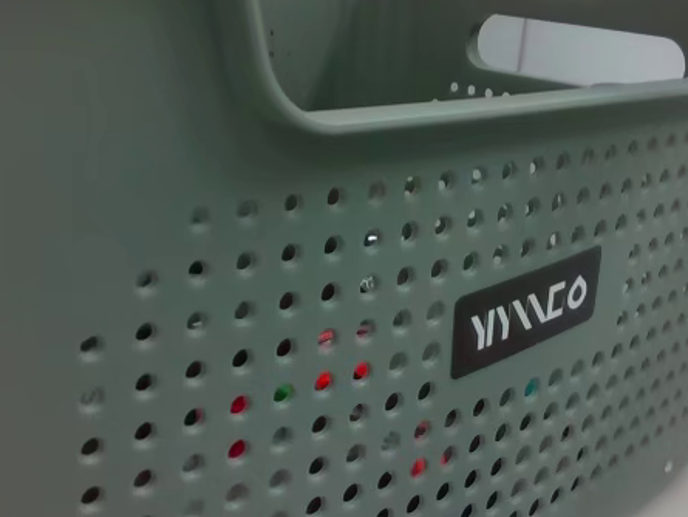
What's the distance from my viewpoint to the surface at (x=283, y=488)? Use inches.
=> About 7.9 inches
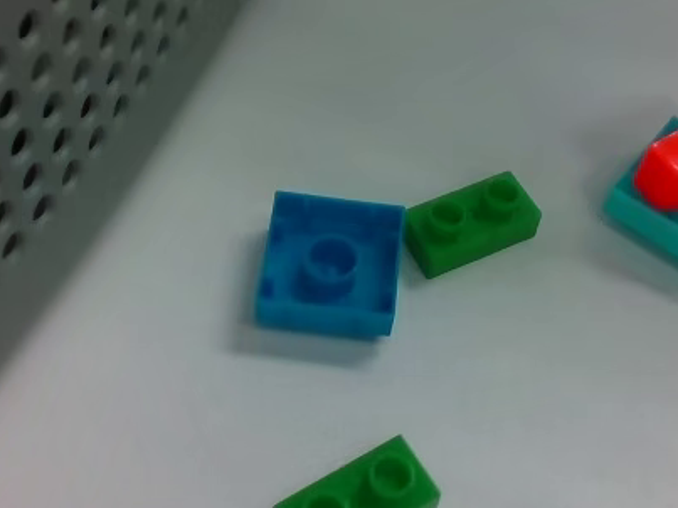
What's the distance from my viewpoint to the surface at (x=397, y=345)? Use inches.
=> About 9.4 inches
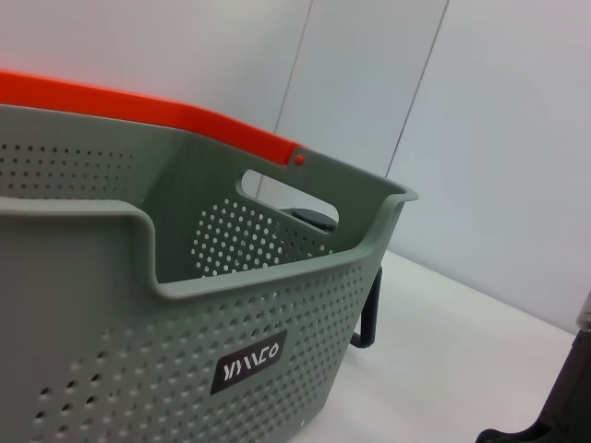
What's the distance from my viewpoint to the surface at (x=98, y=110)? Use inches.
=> About 18.2 inches
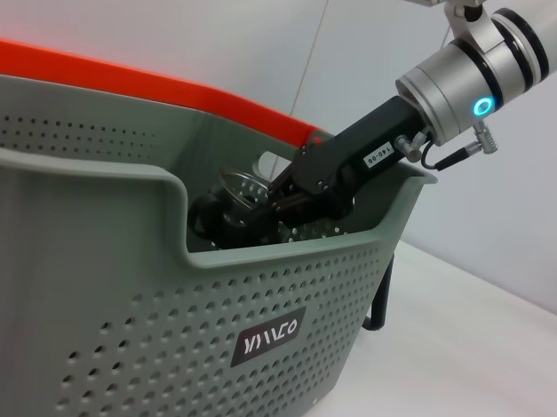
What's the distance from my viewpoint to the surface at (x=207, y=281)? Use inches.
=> About 9.0 inches
